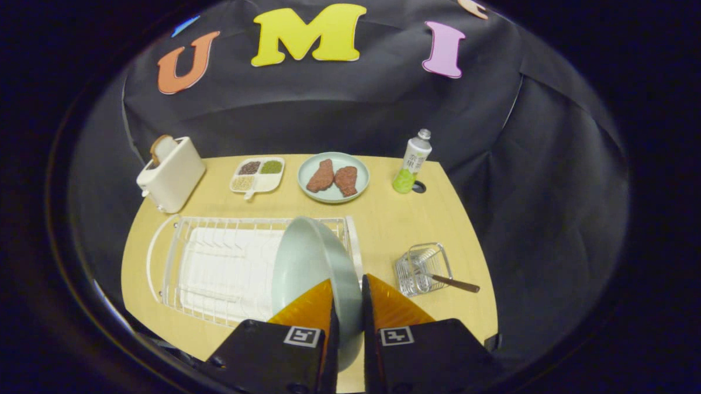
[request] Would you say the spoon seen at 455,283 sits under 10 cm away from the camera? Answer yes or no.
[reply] no
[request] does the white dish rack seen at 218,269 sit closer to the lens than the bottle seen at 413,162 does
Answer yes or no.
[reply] yes
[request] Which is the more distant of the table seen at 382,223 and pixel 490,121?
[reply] pixel 490,121
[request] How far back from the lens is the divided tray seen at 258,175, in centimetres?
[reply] roughly 54.0 cm
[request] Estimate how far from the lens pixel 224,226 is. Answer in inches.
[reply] roughly 15.3 in
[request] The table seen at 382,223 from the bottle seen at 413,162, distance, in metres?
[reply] roughly 0.192 m
